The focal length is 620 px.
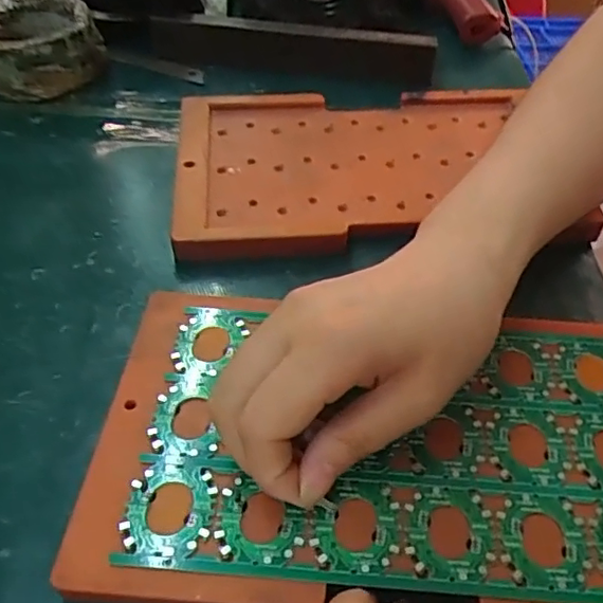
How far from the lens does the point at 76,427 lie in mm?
268

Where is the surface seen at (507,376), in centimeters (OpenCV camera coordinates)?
(9.1, 3.3, 26.8)

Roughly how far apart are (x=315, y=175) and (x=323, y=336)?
0.192m

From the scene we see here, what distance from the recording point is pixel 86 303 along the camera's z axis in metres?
0.318

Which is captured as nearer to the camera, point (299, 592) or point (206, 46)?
point (299, 592)

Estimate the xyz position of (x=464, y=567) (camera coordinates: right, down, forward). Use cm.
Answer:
(5.7, 9.3, 21.2)

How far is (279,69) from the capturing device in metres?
0.464

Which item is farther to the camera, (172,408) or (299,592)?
(172,408)

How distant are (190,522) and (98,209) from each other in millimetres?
206

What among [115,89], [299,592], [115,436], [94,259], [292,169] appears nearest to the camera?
[299,592]

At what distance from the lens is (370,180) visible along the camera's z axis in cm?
37.2

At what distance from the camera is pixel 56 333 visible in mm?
304

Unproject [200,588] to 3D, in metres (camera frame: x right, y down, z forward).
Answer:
(-0.034, 0.098, 0.209)

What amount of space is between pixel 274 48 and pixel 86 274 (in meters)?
0.230

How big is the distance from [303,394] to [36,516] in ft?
0.405

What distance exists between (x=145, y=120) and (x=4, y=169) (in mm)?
95

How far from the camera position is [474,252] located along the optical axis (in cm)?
23.9

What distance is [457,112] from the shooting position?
41.8 centimetres

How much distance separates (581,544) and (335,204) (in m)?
0.215

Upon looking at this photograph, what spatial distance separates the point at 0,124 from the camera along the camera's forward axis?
1.373ft

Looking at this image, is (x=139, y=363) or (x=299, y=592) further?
(x=139, y=363)

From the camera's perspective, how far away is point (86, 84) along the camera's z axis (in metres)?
0.452

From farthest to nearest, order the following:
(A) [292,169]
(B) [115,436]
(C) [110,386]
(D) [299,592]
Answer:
1. (A) [292,169]
2. (C) [110,386]
3. (B) [115,436]
4. (D) [299,592]
